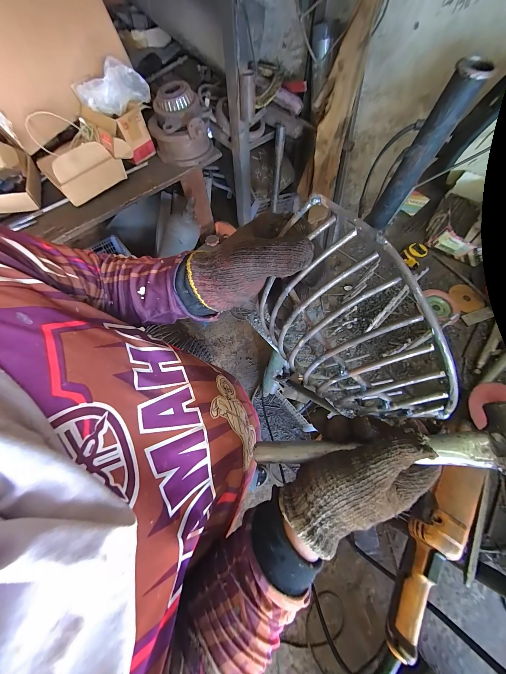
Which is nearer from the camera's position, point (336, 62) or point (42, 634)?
point (42, 634)

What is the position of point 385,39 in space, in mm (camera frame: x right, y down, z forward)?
(417, -939, 744)

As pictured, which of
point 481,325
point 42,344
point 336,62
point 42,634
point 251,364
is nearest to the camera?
point 42,634

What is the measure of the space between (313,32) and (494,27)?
1.627ft

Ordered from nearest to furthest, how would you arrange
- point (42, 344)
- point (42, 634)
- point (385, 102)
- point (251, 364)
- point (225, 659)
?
point (42, 634) < point (42, 344) < point (225, 659) < point (385, 102) < point (251, 364)

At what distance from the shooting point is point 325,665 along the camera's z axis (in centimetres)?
86.0

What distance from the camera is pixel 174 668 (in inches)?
7.10

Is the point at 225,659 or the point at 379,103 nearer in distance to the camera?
the point at 225,659

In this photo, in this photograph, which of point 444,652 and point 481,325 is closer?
point 481,325

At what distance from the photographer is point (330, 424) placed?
0.243 metres

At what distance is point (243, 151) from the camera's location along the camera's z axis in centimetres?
94.5

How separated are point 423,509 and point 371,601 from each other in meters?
1.128

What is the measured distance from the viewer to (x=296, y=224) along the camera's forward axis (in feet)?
0.636

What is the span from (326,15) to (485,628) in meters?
2.250

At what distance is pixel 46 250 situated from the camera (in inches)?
9.57

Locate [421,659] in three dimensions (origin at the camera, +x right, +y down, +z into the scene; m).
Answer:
(0.599, 1.148, 0.837)

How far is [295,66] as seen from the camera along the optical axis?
990 mm

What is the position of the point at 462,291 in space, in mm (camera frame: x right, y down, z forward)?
(478, -103, 539)

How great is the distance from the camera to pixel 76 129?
86.4 centimetres

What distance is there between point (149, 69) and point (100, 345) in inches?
64.48

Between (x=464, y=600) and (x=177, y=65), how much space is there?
264.8cm

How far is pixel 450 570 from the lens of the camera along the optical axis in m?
0.982
